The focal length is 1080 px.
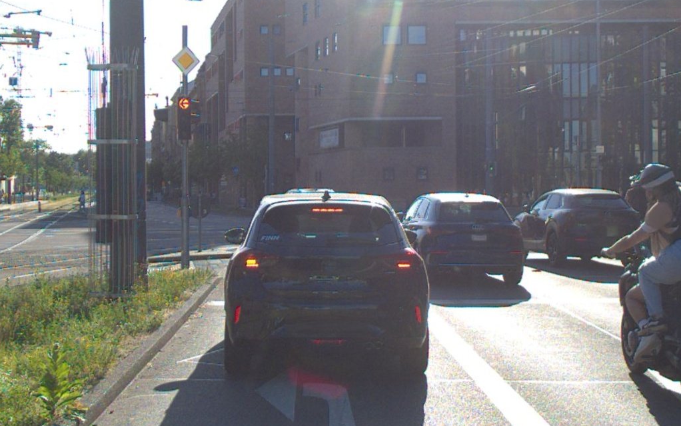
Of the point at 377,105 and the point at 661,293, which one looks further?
the point at 377,105

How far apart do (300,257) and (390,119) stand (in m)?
69.7

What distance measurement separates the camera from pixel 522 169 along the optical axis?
250 ft

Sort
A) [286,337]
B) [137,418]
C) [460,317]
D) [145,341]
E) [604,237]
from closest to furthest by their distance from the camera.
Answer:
1. [137,418]
2. [286,337]
3. [145,341]
4. [460,317]
5. [604,237]

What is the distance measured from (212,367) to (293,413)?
1.79 meters

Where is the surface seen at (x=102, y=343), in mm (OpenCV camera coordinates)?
(-2094, 1092, 9556)

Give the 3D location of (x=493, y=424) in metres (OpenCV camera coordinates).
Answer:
(1.02, 1.34, 7.17)

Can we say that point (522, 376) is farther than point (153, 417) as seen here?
Yes

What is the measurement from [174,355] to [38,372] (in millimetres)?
2090

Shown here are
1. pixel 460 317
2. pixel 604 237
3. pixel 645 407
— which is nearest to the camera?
pixel 645 407

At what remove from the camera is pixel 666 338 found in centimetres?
772

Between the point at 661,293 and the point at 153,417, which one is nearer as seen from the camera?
the point at 153,417

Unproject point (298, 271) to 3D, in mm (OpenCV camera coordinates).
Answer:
(-329, 429, 8442)

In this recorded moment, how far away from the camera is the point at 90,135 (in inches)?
532

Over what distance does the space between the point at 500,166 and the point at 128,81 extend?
64524 millimetres

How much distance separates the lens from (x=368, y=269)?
8.56 metres

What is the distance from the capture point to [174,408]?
752 cm

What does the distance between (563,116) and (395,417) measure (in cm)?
6933

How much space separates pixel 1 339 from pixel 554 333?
5610 millimetres

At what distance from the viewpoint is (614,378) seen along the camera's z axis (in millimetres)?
8873

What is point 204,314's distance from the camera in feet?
43.0

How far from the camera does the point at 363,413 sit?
24.7 ft

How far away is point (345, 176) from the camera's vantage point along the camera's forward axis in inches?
3115
